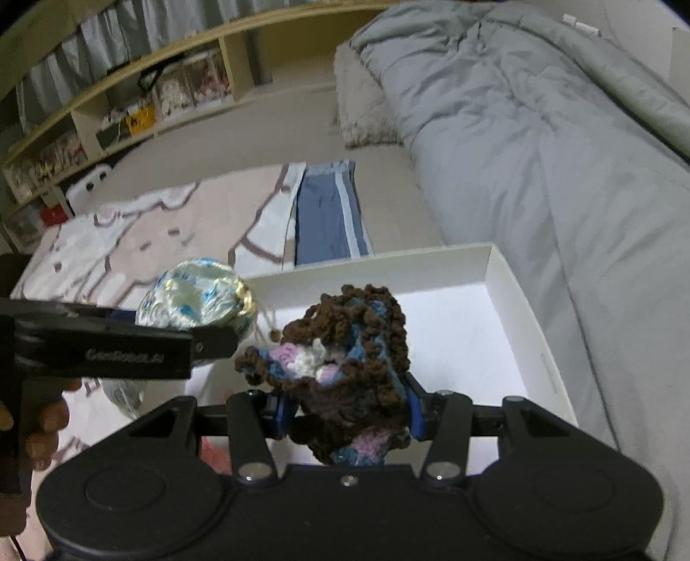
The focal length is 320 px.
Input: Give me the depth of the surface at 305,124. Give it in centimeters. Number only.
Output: 71.2
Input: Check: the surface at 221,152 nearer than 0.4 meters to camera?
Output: No.
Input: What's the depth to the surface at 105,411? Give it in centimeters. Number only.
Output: 25.7
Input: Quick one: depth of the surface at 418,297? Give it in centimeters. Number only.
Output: 30.5
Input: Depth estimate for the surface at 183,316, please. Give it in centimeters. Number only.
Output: 17.7
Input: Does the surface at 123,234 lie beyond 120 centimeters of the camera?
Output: No.
